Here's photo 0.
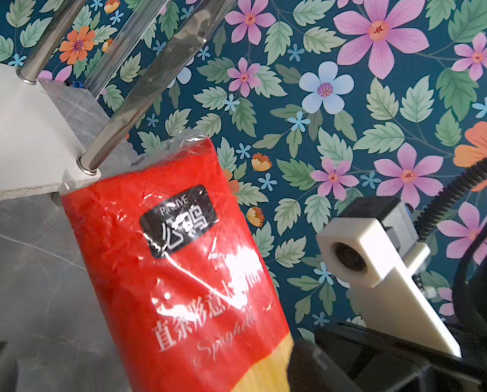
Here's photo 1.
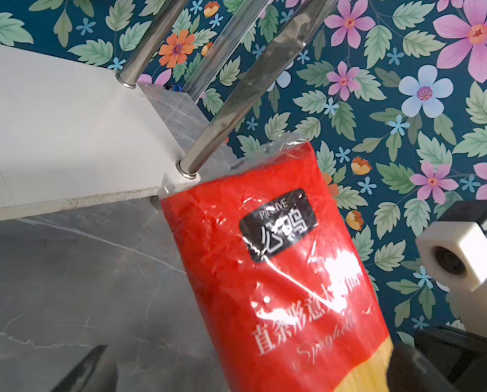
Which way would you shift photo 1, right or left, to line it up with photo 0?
left

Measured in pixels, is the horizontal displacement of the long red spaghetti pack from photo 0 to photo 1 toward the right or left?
right

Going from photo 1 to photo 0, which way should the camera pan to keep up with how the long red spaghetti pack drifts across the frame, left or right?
left

